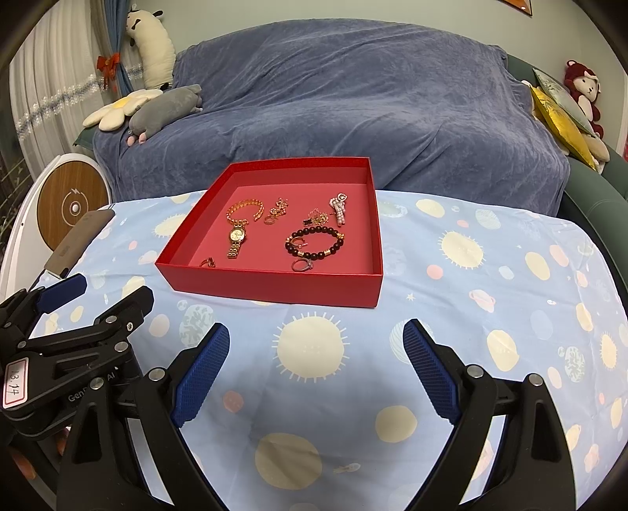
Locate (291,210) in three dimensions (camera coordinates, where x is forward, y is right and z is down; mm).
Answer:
(351, -34, -66)

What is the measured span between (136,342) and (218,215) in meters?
0.228

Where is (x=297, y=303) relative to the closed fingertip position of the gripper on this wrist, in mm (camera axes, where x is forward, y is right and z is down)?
(107, -18, 11)

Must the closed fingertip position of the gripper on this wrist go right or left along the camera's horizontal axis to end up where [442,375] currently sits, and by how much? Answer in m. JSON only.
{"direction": "right", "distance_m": 0.042}

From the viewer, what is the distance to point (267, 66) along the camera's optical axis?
90.7 centimetres

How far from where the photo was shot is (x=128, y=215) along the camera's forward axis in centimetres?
40.1

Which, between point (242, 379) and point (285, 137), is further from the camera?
point (285, 137)

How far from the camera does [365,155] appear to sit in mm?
711

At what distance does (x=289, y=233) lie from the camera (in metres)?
0.315

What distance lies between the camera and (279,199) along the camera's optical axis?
37.4 cm

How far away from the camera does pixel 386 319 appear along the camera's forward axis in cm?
22.1

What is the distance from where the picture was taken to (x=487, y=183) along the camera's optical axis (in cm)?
66.3

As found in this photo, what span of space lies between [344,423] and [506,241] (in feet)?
1.078

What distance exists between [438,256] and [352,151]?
0.554 m

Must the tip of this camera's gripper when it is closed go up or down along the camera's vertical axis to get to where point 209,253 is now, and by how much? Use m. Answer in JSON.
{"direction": "up", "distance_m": 0.039}

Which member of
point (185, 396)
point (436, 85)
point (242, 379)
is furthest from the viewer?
point (436, 85)

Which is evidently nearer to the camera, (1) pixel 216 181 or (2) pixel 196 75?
(1) pixel 216 181

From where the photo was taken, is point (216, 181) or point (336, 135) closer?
point (216, 181)

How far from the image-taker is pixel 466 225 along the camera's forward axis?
0.307 meters

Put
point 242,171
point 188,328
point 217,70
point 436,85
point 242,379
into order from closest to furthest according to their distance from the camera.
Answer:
point 242,379, point 188,328, point 242,171, point 436,85, point 217,70

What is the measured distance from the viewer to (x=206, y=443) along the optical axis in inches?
5.61

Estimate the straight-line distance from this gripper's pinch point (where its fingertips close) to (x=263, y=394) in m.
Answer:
0.105

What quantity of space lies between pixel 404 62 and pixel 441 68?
0.205m

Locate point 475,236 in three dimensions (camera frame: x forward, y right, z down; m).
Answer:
(0.290, 0.230, -0.026)

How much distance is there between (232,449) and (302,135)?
0.791 meters

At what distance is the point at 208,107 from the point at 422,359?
1.423 m

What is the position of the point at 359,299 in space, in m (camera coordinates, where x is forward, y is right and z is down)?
(0.218, 0.041, 0.041)
